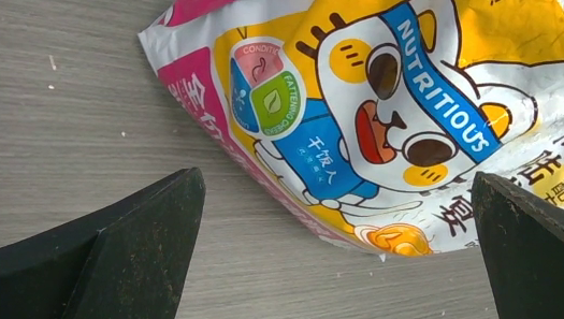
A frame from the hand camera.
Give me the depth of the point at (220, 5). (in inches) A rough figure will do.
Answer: Roughly 11 inches from the viewpoint.
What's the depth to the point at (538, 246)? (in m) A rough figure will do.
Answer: That's 0.10 meters.
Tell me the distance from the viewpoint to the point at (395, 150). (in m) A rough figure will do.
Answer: It's about 0.22 meters away.
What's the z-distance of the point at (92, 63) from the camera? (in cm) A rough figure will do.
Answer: It's about 35 centimeters away.
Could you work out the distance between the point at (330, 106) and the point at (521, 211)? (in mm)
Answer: 147 millimeters
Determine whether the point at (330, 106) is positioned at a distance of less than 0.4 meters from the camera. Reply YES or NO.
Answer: YES
